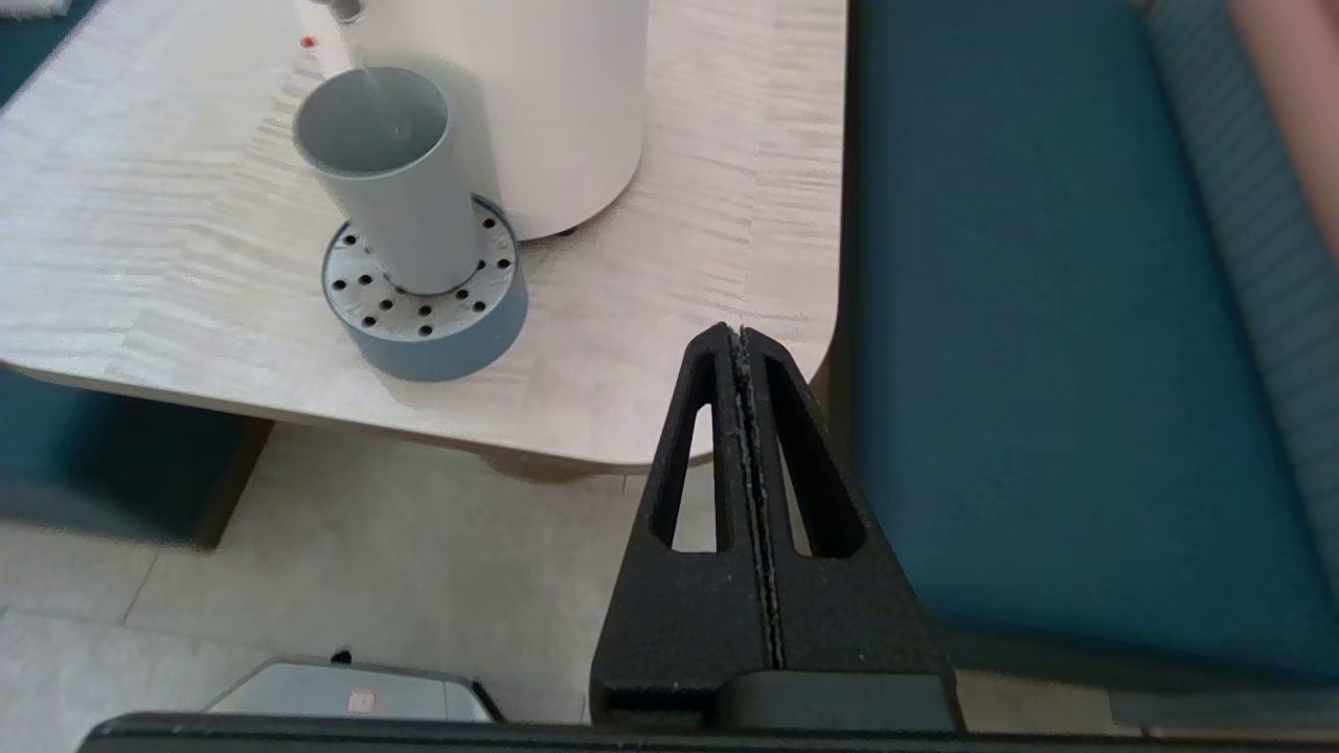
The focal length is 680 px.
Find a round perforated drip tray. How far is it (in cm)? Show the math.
Location: (430, 338)
Edge pixels: (335, 314), (520, 276)
Apparent span = sqrt((520 - 335)^2 + (314 - 276)^2) = 189 px
Real span ≈ 11.1 cm
Distance = focal length * real span / apparent span = 680 * 11.1 / 189 = 39.9 cm
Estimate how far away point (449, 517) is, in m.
1.13
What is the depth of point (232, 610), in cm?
105.9
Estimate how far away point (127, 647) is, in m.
1.03
